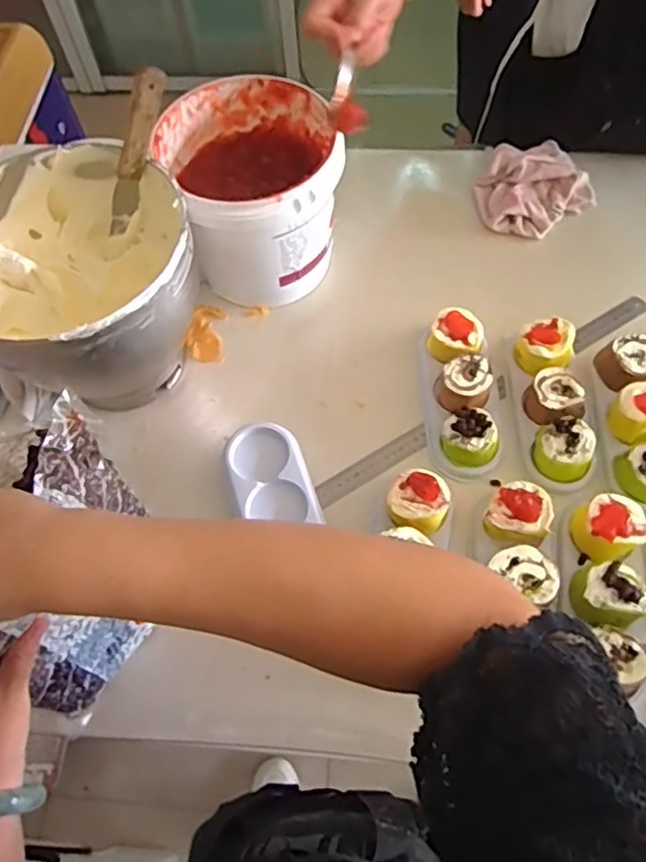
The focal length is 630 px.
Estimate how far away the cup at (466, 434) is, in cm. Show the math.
Endpoints: (471, 409), (471, 468)
Real span ≈ 6.4 cm
Span in the image = 468 - 409 = 59 px
Depth = focal length · real span / span in the image = 630 · 6.4 / 59 = 68.3 cm
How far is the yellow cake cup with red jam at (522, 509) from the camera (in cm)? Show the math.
Endpoints: (483, 513), (554, 513)
Real span ≈ 7.2 cm
Span in the image = 554 - 483 = 71 px
Depth = focal length · real span / span in the image = 630 · 7.2 / 71 = 63.9 cm
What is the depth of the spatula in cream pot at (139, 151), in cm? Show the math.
Endpoints: (153, 67), (122, 233)
Real span ≈ 16.7 cm
Span in the image = √((153 - 122)² + (233 - 67)²) = 169 px
Depth = focal length · real span / span in the image = 630 · 16.7 / 169 = 62.3 cm
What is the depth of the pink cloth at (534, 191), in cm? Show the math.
Endpoints: (473, 193), (595, 194)
Real span ≈ 16.5 cm
Span in the image = √((595 - 473)² + (194 - 193)²) = 122 px
Depth = focal length · real span / span in the image = 630 · 16.5 / 122 = 85.2 cm
